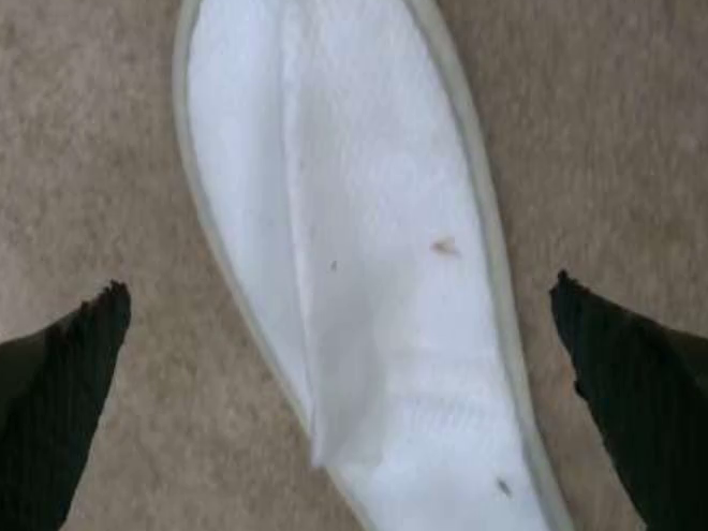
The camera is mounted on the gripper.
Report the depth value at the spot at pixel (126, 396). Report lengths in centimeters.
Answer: Roughly 26.9 cm.
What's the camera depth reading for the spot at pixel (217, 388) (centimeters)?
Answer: Roughly 25.1 cm.
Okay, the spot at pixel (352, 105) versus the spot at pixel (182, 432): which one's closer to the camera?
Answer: The nearer one is the spot at pixel (352, 105).
